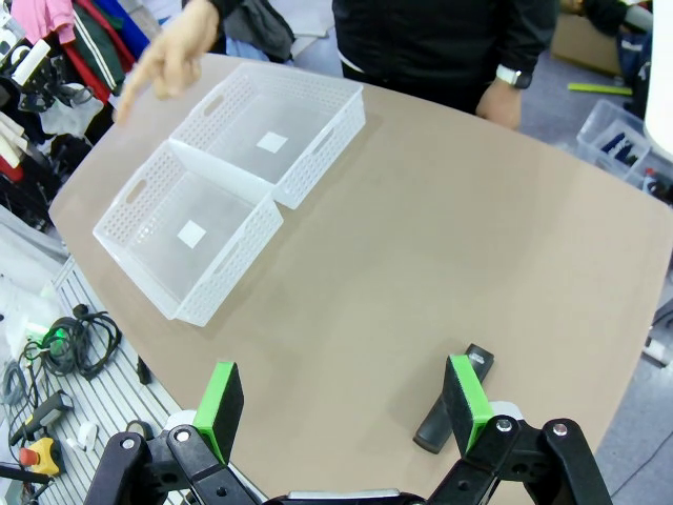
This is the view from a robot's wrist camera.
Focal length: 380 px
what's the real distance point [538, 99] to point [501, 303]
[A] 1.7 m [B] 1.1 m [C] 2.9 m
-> A
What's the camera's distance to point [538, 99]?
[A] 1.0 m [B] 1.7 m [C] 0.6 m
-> B
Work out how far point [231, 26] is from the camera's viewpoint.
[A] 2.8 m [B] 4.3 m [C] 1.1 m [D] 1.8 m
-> D
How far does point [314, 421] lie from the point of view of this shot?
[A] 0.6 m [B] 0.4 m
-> B
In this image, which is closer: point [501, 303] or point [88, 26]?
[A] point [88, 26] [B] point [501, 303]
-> B
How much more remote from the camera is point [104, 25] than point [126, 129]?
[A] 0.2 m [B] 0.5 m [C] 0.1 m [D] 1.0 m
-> B
